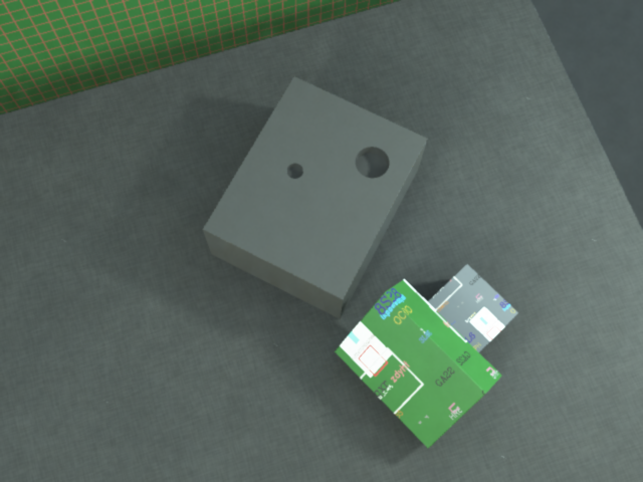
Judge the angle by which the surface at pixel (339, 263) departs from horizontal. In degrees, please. 0
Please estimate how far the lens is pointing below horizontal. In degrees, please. 71
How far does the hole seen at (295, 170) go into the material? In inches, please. 0.3
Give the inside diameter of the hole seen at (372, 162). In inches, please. 1.3
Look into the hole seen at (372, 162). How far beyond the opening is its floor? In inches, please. 0.6
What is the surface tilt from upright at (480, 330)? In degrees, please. 90
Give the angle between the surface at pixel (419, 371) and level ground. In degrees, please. 47
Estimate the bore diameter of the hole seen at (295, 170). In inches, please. 0.6
